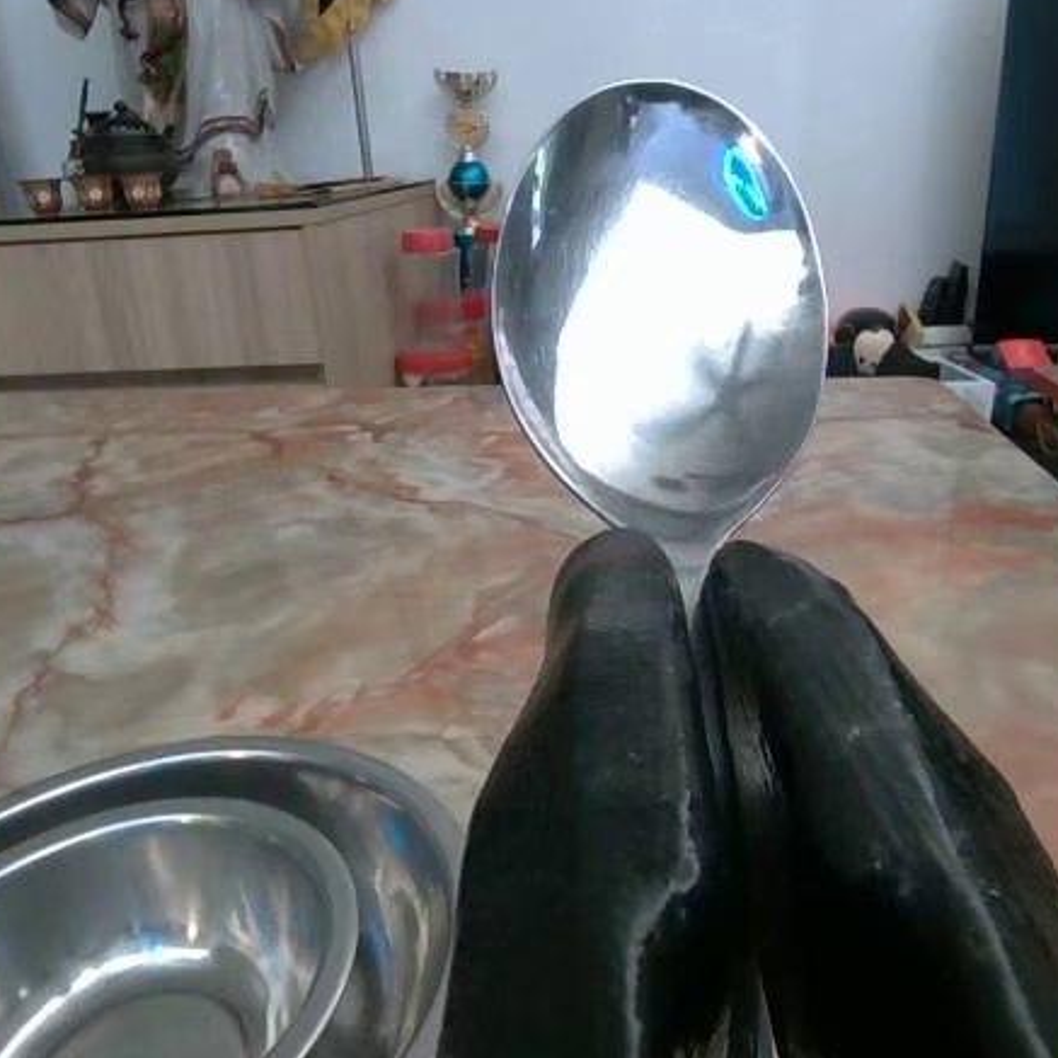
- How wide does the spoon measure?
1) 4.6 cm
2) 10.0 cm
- 1
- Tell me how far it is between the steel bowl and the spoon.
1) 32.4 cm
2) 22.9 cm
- 2
